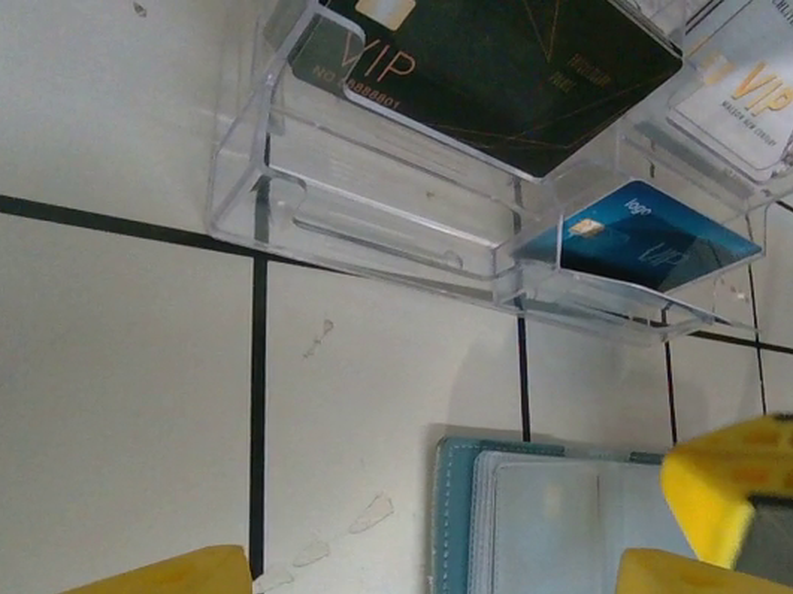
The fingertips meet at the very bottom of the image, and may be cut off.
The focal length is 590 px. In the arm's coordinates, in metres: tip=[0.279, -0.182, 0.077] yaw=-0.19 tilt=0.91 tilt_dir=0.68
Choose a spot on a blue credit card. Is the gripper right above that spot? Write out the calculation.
Blue credit card: at (642, 238)
Going straight down, the gripper lands at: (255, 540)
Gap right in the image ≈ 0.118 m
Gap up in the image ≈ 0.097 m
Image right, in the arm's axes = (cos(yaw), sin(yaw)) = (cos(-0.19), sin(-0.19)) = (0.982, -0.189)
Image up, in the arm's axes = (-sin(yaw), cos(yaw)) = (0.189, 0.982)
Move = gap right × image right + gap up × image up = 0.118 × (0.982, -0.189) + 0.097 × (0.189, 0.982) = (0.134, 0.073) m
Target = tip + move = (0.279, -0.182) + (0.134, 0.073) = (0.413, -0.109) m
Distance to move = √(0.134² + 0.073²) = 0.153 m
Lined up (within 0.02 m)? 0.153 ≥ 0.02, so no
